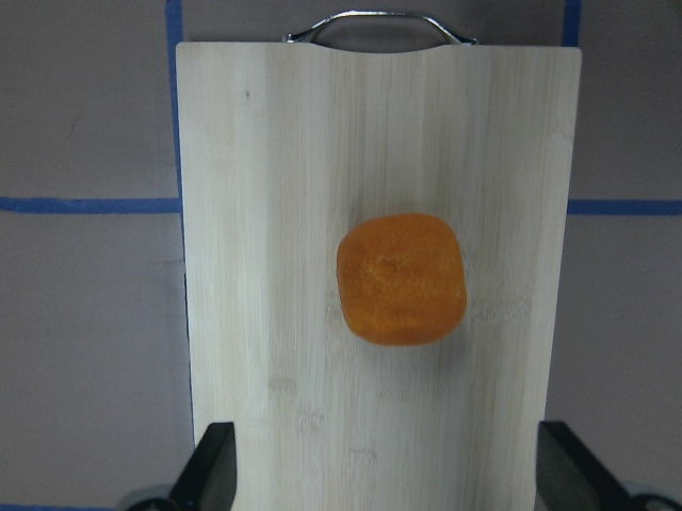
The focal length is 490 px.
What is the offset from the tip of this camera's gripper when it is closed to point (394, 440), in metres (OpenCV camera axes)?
(0.023, 0.070, 0.183)

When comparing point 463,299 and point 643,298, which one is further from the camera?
point 643,298

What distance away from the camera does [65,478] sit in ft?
1.219

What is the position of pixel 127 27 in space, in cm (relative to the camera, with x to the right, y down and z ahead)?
(-13.2, -14.1, 30.0)

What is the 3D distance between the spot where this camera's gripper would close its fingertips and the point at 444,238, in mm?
130

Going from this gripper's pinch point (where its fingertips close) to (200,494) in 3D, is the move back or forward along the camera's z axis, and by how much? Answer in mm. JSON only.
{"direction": "back", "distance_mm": 47}

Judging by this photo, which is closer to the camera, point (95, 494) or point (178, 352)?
point (178, 352)

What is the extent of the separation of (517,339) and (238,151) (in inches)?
8.57

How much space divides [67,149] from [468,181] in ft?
0.840

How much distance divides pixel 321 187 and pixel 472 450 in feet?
0.687

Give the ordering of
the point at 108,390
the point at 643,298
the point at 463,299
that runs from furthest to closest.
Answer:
the point at 108,390
the point at 643,298
the point at 463,299

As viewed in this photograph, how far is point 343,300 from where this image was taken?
267 mm

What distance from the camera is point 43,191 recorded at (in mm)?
324

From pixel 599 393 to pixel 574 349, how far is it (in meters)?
0.038

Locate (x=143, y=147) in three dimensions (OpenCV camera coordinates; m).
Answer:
(-0.128, -0.070, 0.316)

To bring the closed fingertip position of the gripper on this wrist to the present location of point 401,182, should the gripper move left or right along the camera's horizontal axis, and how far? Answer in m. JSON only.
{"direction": "right", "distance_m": 0.023}

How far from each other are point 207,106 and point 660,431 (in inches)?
14.92

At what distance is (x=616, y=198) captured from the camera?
0.314 meters

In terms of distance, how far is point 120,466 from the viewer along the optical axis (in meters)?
0.368

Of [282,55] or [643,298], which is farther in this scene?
[643,298]

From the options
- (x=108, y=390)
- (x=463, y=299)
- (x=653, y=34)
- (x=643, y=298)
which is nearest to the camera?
(x=463, y=299)

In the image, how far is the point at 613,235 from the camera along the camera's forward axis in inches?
12.59

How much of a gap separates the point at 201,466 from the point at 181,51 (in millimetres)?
257

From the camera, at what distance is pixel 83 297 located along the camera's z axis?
33.9cm

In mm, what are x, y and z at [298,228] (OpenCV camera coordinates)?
(-29, -19, 315)

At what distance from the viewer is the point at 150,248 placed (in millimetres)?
330

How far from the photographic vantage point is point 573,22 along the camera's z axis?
0.293 metres
